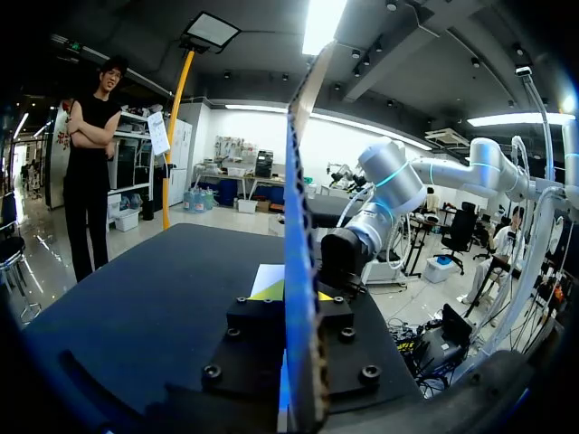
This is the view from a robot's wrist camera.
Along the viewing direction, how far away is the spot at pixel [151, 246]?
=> 0.47 m
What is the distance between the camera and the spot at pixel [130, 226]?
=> 2.09 m
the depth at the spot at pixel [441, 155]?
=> 4.58 m
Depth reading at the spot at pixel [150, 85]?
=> 2.53 m
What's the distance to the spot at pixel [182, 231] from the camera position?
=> 0.64 m
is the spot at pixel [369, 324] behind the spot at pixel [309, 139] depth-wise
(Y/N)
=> N
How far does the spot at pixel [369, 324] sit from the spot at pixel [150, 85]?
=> 4.82 m
